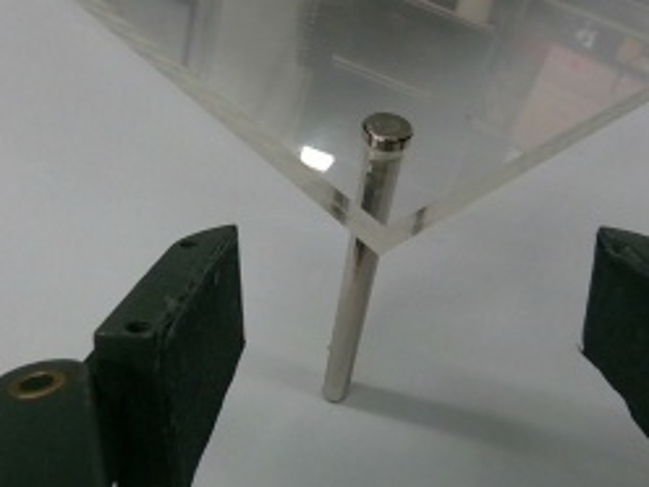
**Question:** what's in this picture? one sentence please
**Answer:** a clear plastic sheet with a thin metal rod through its corner, above a plain pale surface, with dark gripper fingers at the left and right edges.

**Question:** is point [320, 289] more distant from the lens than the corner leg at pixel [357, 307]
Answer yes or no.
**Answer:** Yes.

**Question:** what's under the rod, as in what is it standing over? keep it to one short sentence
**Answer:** the rod is over a plain pale surface.

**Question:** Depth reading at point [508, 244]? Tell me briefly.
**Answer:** About 14.7cm from the camera.

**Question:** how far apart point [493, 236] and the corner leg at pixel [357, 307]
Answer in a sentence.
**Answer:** That's roughly 6.4cm.

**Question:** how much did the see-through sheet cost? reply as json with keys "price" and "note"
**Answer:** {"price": null, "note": "can't tell the price from the photo"}

